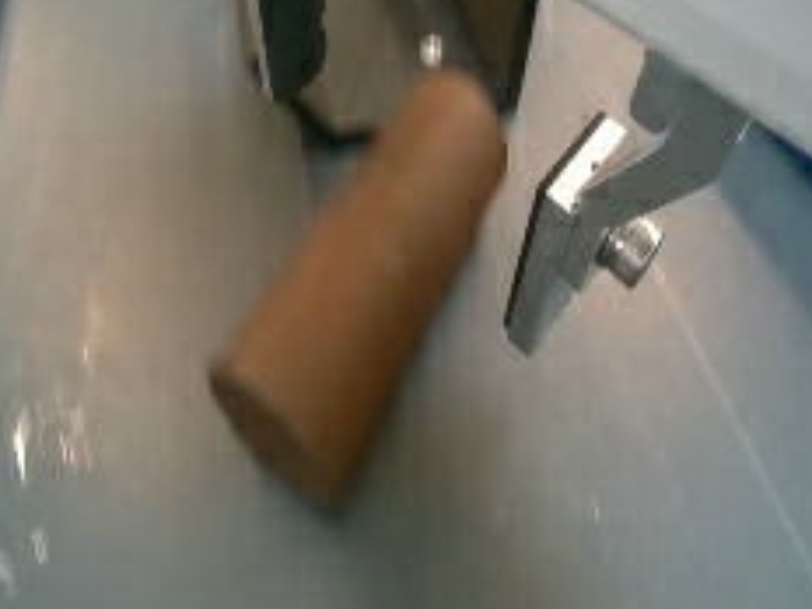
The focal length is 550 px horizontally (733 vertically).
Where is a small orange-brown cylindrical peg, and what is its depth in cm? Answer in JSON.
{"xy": [309, 379], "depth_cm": 12.6}
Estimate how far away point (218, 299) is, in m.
0.18
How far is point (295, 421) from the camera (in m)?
0.12
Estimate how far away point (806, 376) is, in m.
0.17
